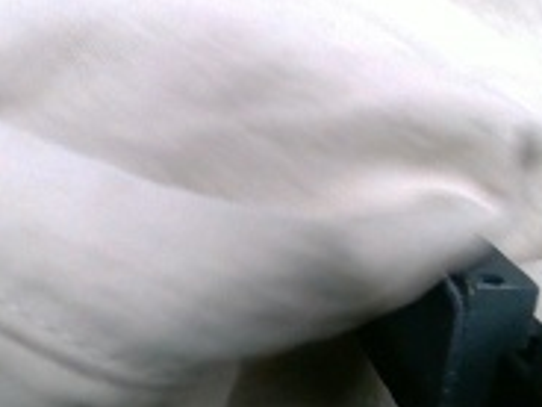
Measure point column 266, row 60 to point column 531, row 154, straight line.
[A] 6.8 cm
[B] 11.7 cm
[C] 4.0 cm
[A] 6.8 cm
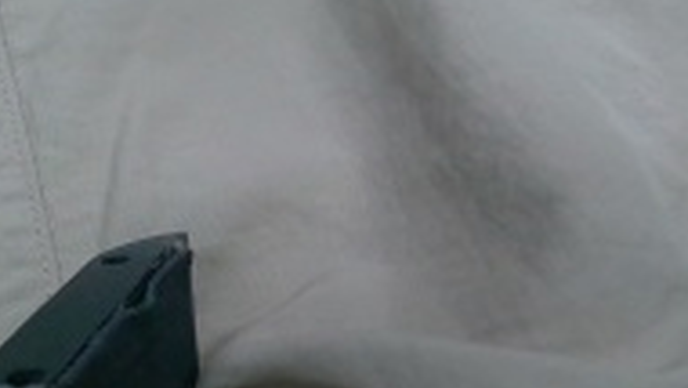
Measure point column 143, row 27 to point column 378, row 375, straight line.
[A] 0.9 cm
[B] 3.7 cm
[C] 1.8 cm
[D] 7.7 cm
[D] 7.7 cm
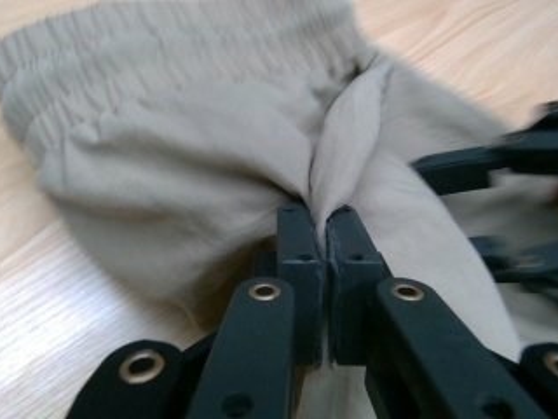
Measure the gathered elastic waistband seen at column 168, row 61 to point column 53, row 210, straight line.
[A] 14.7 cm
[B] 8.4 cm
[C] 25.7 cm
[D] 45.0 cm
[B] 8.4 cm
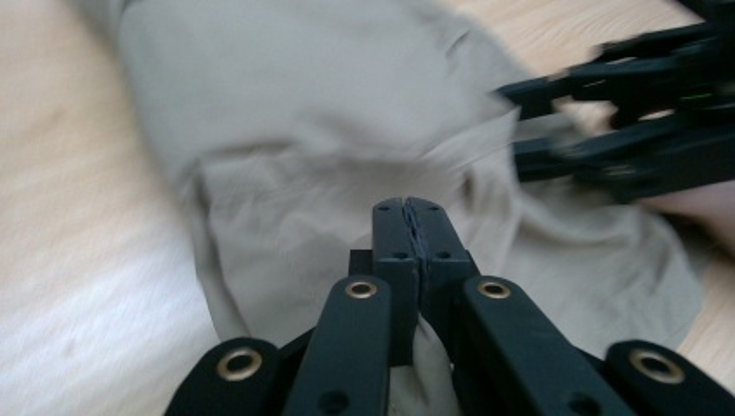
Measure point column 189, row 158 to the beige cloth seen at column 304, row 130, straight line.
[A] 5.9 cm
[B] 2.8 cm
[A] 5.9 cm
